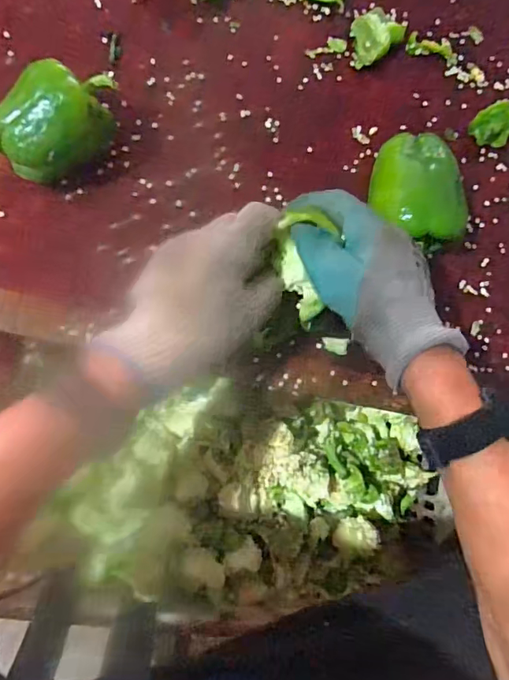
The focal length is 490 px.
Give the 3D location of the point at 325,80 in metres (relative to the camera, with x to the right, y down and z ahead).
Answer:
(0.064, -0.232, 0.440)

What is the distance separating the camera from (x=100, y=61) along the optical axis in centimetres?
41.7

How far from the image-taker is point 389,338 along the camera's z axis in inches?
11.91

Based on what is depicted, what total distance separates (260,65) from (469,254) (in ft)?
0.824

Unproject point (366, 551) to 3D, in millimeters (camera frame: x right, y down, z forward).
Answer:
(110, 207, 482)

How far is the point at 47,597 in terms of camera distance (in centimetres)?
43.8

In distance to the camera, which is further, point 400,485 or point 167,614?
point 400,485

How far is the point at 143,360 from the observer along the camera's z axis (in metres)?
0.294

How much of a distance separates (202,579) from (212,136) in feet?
1.272

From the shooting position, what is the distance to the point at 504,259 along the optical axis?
44.3 cm

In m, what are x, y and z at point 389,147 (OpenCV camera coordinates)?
(0.113, -0.160, 0.410)

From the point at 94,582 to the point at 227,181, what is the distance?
384 millimetres

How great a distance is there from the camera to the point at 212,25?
1.406 feet

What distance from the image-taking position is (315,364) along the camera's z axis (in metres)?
0.412

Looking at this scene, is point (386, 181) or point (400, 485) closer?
point (386, 181)

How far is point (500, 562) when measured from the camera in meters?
0.278

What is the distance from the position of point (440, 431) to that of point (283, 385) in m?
0.146

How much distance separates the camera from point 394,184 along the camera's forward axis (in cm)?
39.9

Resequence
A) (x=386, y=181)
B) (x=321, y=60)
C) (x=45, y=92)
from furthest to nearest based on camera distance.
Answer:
(x=321, y=60), (x=386, y=181), (x=45, y=92)

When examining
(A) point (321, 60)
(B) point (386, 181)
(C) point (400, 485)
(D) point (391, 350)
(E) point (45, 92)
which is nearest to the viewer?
(D) point (391, 350)
